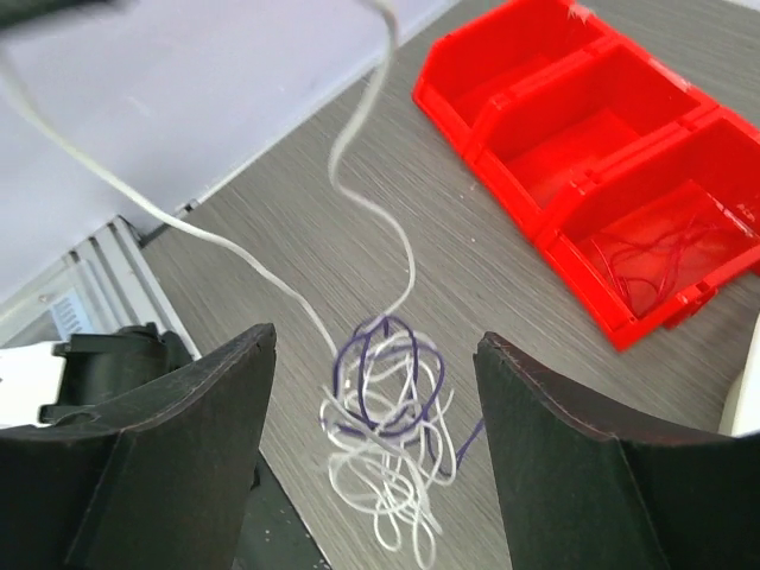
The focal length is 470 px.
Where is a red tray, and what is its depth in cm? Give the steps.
Location: (615, 165)
Opposite edges: (516, 221), (686, 82)
Size in pixels = sqrt((686 - 516)^2 + (221 - 82)^2) = 220 px
Real size: about 18.1 cm
Distance from the camera = focal length * real size / size in pixels = 470 * 18.1 / 220 = 38.7 cm
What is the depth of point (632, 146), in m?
0.376
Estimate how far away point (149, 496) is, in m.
0.071
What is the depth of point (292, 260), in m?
0.508
